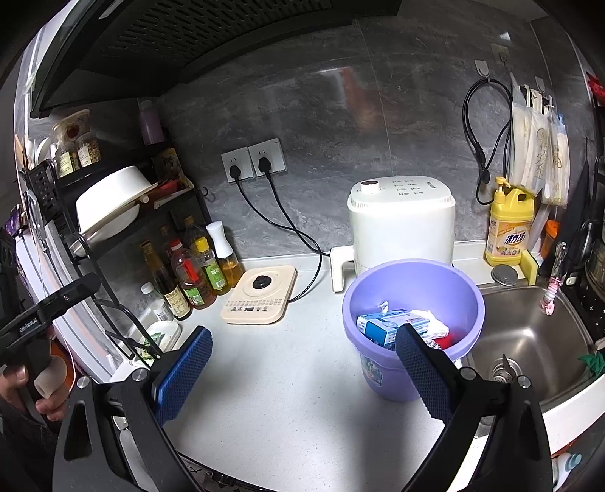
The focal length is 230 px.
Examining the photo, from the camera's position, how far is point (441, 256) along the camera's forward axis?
1.173ft

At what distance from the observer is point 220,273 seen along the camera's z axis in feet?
2.226

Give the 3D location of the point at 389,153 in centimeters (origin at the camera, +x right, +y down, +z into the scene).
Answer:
(20.8, -25.3, 49.1)

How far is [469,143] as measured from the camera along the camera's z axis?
1.353 ft

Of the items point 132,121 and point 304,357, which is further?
point 132,121

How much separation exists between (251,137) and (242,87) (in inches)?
5.72

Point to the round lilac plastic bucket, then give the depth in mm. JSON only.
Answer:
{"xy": [378, 295], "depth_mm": 371}

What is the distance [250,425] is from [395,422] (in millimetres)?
241

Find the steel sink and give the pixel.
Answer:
(537, 341)

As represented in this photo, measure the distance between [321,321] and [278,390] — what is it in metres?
0.190

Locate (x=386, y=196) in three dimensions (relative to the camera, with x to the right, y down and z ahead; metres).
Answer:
(0.142, -0.107, 0.370)

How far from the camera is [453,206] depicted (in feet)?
1.055

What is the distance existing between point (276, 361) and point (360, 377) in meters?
0.172

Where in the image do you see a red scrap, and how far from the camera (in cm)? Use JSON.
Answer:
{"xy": [448, 341], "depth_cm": 30.5}

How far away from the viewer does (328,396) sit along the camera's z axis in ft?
1.139

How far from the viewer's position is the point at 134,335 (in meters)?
0.523

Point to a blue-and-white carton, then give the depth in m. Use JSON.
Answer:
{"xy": [382, 326], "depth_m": 0.295}

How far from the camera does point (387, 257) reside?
0.379m

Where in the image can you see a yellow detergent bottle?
(511, 223)

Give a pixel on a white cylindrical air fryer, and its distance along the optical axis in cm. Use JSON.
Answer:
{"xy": [401, 223], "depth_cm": 34.1}

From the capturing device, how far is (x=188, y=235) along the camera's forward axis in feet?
2.123

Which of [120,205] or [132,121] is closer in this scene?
[120,205]

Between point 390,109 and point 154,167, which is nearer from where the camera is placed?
point 390,109
